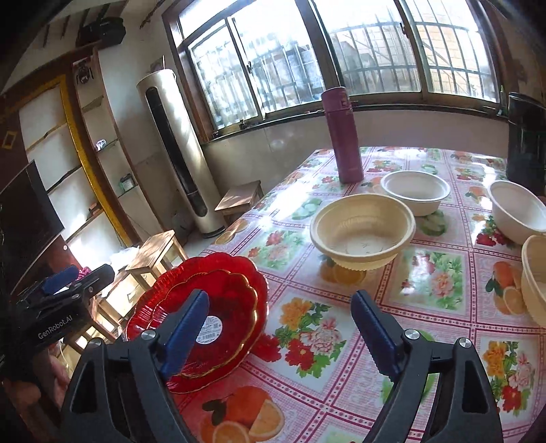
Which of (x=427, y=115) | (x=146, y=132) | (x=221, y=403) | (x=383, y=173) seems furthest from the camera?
(x=146, y=132)

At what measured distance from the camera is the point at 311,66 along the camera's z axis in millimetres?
1130

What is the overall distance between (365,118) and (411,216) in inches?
44.86

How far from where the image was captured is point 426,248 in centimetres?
24.5

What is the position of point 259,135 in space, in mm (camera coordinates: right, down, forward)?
(-148, -805, 1556)

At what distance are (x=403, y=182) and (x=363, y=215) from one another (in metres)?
0.127

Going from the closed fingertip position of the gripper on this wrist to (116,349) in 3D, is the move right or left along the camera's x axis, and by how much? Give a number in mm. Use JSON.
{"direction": "left", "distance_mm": 67}

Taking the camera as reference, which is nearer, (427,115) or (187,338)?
(187,338)

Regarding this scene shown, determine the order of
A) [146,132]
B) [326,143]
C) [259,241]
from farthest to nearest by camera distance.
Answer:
[146,132] > [326,143] > [259,241]

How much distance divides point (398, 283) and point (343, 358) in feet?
0.376

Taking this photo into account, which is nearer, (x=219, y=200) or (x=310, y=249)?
(x=310, y=249)

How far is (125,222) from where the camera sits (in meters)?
1.547

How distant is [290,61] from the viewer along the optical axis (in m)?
1.163

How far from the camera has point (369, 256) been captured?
0.209m

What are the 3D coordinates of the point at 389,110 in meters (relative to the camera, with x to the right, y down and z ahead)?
(0.656, -0.733, 0.949)

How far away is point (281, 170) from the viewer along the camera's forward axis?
1675 millimetres

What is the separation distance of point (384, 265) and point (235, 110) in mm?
1919

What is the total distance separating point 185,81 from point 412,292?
2286mm

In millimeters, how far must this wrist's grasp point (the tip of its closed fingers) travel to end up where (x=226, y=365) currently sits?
99

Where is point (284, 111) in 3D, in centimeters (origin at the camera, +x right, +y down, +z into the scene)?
(4.8, -96.3, 143.9)

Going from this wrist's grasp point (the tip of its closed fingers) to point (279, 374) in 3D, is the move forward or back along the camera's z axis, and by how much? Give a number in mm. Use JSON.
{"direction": "forward", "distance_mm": 47}

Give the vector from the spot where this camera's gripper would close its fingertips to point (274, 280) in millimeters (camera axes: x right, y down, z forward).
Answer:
(-6, 28, 164)

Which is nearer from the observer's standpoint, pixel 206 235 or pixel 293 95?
pixel 293 95

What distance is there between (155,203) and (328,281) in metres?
2.036

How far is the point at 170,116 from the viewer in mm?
1410

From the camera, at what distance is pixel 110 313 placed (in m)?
1.104

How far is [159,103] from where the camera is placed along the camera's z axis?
1.310 metres
